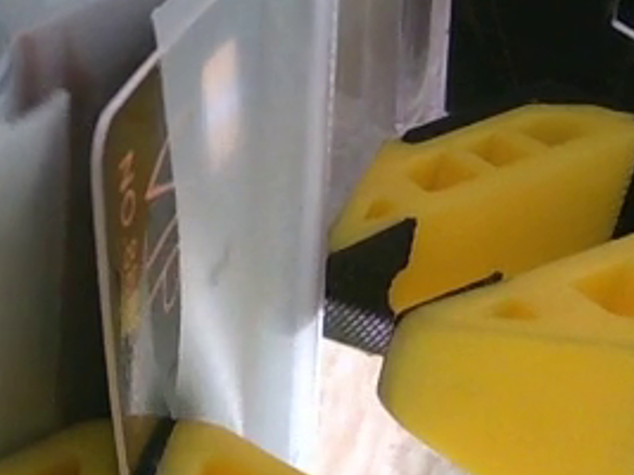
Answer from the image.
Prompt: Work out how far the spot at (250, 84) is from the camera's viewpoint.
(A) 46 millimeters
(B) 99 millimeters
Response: (B) 99 millimeters

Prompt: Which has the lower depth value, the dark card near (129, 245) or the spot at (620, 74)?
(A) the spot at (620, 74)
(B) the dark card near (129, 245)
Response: (B) the dark card near (129, 245)

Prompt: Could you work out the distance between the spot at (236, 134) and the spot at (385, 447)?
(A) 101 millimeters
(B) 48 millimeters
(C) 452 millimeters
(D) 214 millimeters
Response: (D) 214 millimeters

